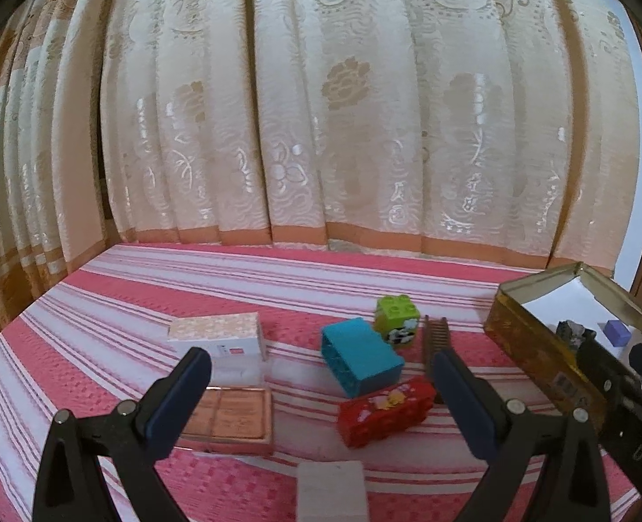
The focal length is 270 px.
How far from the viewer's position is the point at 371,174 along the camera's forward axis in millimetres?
373

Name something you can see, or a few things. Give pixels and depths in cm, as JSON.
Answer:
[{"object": "copper palette", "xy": [232, 417], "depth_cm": 12.3}, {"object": "green brick", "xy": [397, 320], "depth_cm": 21.7}, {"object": "red brick", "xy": [386, 410], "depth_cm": 13.9}, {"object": "blue brick", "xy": [364, 360], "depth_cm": 18.0}, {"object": "patterned curtain", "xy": [328, 127], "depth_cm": 37.5}, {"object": "brown comb", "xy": [436, 338], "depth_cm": 22.2}]

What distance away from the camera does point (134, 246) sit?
1.522 feet

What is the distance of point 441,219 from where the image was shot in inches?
15.29

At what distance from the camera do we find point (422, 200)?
382mm

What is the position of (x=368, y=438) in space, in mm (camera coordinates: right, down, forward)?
(30, 110, 139)

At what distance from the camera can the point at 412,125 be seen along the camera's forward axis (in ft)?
1.05

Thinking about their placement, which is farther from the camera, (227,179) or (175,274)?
(227,179)

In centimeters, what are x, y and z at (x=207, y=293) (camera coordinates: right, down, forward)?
(-14.2, 4.0, 31.2)

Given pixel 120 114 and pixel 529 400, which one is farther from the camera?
pixel 120 114

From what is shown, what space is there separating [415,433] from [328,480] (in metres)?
0.07

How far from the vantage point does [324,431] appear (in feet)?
0.51

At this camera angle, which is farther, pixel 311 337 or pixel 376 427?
pixel 311 337

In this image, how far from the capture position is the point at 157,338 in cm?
23.3

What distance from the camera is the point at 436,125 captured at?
0.33m

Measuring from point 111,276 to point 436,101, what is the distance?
57.6cm

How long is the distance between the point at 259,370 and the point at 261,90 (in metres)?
0.34

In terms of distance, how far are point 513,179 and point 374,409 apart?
0.40m
